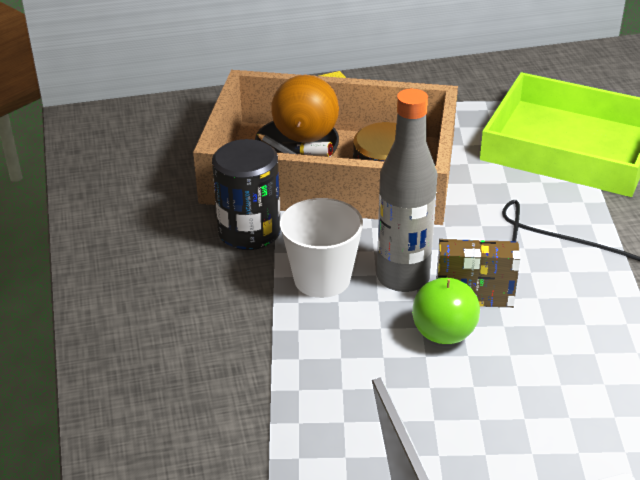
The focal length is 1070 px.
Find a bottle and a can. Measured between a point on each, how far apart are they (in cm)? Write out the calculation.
Bottle: at (407, 200), depth: about 110.3 cm
Can: at (247, 194), depth: about 118.6 cm
Gap in the image plane: about 17.1 cm
Depth gap = 118.6 - 110.3 = 8.3 cm
Straight-line distance = sqrt(gap in the image plane^2 + depth gap^2) = sqrt(17.1^2 + 8.3^2) = 19.0 cm
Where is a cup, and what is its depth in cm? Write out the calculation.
Position in the image: (321, 230)
Edges: (315, 198), (339, 293)
Apparent span = sqrt((339 - 315)^2 + (293 - 198)^2) = 98 px
Real span: about 10.8 cm
Depth = focal length * real span / apparent span = 1070 * 10.8 / 98 = 117.9 cm
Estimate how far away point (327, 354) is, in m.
1.105
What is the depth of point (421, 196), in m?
1.103
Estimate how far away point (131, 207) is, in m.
1.311
